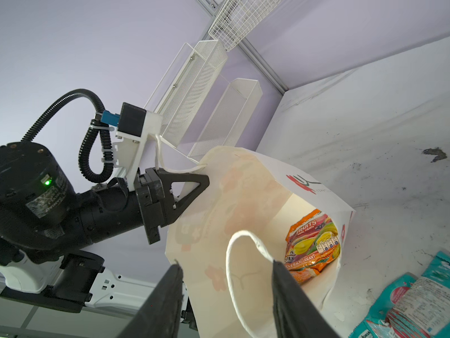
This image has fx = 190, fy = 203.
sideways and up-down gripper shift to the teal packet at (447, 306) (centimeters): right: 25.3; down: 14.3
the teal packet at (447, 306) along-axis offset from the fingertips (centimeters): 5.8
